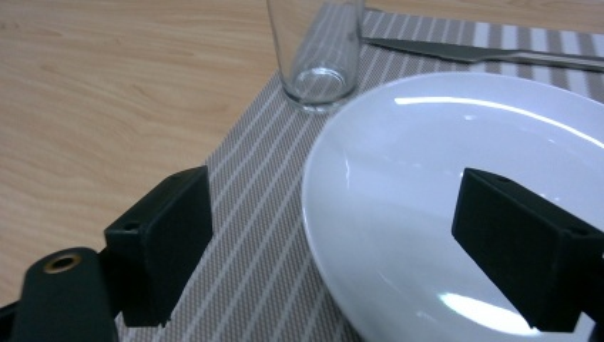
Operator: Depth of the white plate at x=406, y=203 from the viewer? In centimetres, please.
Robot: 17.4 cm.
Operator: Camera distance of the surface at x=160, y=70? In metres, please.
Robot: 0.284 m.
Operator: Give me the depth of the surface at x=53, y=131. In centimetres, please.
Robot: 24.2 cm.
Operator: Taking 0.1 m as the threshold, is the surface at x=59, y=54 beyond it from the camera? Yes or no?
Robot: Yes.
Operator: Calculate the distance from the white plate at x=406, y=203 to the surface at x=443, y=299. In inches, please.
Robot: 2.1 in.
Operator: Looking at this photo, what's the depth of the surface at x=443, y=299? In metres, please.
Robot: 0.140 m.
